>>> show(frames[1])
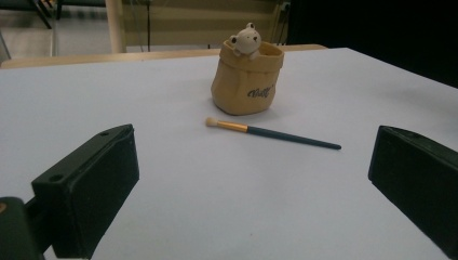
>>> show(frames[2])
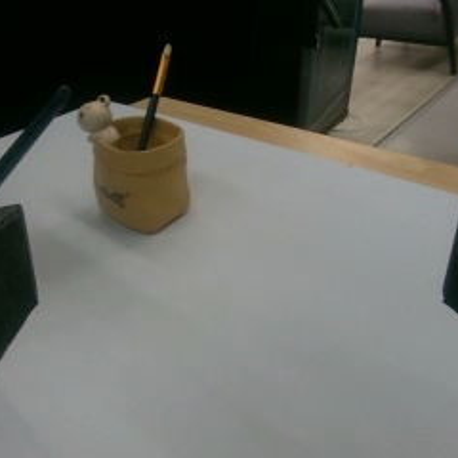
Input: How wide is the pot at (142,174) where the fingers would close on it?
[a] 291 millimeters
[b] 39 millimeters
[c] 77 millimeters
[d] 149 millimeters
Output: c
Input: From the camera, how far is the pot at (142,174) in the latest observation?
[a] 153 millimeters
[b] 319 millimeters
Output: b
